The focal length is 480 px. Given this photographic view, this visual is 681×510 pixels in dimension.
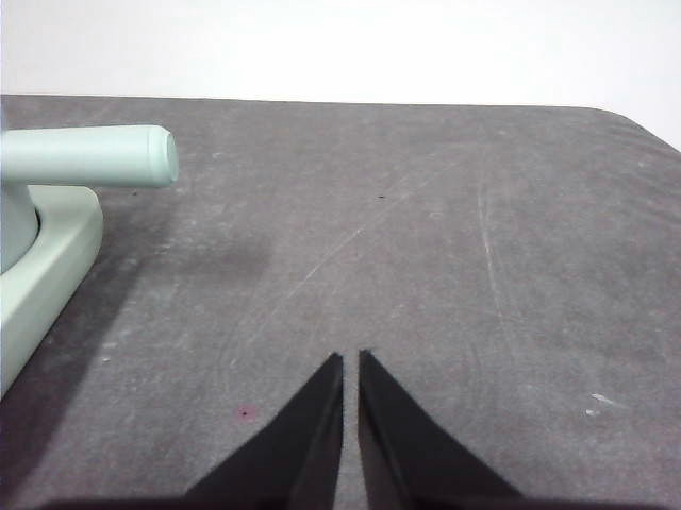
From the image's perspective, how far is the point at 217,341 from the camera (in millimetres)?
287

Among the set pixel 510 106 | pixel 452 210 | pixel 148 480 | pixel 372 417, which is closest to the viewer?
pixel 372 417

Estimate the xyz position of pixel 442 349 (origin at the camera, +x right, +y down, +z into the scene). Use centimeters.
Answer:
(5.6, 5.8, 29.0)

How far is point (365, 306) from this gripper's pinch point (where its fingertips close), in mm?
196

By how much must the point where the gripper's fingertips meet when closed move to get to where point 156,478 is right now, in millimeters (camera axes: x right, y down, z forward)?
(-87, 71, 93)

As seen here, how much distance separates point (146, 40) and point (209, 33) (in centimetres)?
8.3

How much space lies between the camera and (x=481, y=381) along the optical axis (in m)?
0.270

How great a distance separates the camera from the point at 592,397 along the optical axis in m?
0.264

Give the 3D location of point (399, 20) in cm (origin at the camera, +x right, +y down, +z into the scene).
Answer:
(6.6, -30.4, 62.9)

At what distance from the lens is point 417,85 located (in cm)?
67.5

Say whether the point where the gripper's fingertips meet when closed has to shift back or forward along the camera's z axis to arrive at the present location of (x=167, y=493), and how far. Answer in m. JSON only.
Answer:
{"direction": "forward", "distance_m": 0.088}

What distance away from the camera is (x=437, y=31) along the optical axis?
63.8cm

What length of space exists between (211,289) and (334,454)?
243mm

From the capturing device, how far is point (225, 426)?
239mm

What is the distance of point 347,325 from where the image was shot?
0.995ft

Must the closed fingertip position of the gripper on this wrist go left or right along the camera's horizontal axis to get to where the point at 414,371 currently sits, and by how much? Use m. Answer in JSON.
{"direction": "right", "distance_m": 0.036}

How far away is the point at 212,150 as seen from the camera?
523mm

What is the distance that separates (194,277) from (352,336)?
123mm

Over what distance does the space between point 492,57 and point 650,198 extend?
0.302 metres

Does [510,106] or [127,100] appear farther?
[510,106]

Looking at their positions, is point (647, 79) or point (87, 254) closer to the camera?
point (87, 254)

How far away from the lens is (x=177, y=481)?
0.706 ft

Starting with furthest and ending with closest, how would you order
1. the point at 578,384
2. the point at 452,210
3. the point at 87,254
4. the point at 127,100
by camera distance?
the point at 127,100 → the point at 452,210 → the point at 87,254 → the point at 578,384

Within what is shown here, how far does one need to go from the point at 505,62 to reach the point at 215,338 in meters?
0.571

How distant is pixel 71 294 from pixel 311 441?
261 millimetres

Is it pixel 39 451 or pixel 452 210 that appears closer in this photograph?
pixel 39 451

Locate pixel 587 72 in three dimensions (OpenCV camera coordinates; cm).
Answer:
(33.3, -25.3, 67.4)
